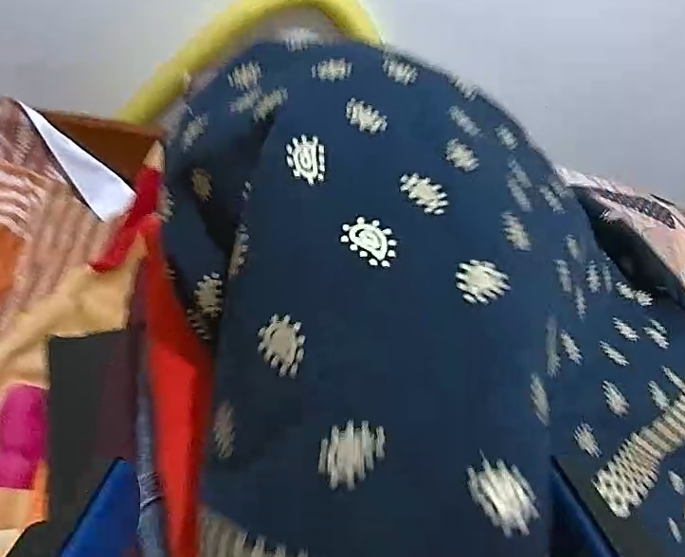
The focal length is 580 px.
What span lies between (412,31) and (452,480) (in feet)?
4.05

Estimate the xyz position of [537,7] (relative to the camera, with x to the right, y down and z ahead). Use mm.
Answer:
(427, -599, 1121)

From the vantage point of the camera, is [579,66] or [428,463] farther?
[579,66]

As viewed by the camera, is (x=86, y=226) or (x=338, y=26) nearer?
(x=86, y=226)

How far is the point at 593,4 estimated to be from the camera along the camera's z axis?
3.628ft

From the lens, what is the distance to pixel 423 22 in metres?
1.16

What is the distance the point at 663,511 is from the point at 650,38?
4.430 feet

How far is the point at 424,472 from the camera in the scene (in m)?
0.09

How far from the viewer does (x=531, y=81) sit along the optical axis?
49.48 inches

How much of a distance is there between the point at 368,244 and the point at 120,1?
1.24m

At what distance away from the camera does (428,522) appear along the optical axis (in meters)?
0.09

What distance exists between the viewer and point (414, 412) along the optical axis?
0.09m

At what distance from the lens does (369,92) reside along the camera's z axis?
13.5cm

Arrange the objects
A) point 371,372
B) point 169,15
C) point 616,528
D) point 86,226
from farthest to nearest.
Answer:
point 169,15 → point 86,226 → point 371,372 → point 616,528

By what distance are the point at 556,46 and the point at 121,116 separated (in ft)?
3.37

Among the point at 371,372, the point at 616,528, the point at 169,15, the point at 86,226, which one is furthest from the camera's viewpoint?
the point at 169,15

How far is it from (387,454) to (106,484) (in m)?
0.05

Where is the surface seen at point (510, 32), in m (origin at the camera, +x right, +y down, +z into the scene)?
(0.372, -0.550, 1.170)

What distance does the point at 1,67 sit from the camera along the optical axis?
1.15 metres

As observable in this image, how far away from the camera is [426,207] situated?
0.375 ft

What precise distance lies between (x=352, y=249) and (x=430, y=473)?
0.04 metres

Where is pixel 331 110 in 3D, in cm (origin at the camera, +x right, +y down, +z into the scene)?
(-0.3, -3.9, 13.0)

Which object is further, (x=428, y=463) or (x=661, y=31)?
(x=661, y=31)
